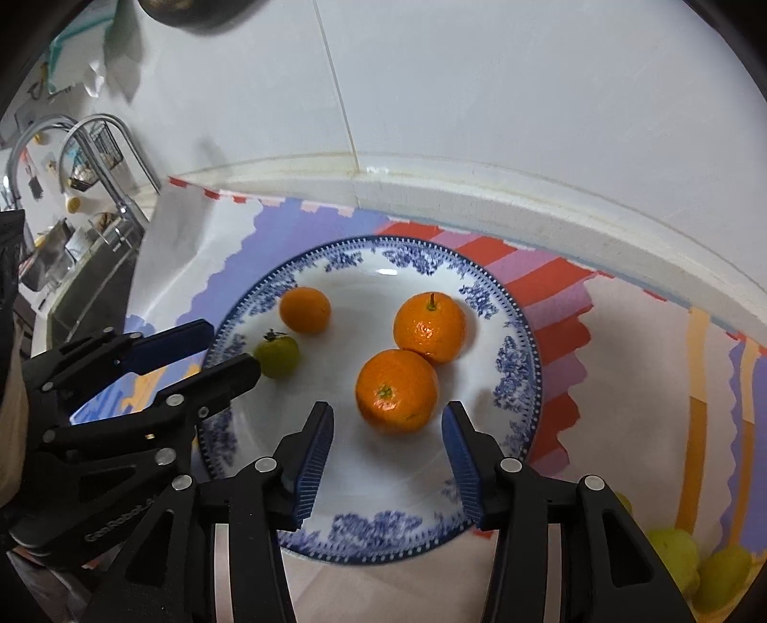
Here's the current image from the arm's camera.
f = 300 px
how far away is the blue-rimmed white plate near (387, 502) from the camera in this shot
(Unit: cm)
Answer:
Roughly 12.6 cm.
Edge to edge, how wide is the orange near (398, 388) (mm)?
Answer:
About 39 mm.
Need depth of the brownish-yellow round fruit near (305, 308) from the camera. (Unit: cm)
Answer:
The depth is 18.0 cm.
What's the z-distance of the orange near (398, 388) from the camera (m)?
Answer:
0.130 m.
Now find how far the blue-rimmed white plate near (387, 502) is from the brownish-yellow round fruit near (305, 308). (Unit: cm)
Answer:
Looks like 12.3 cm.
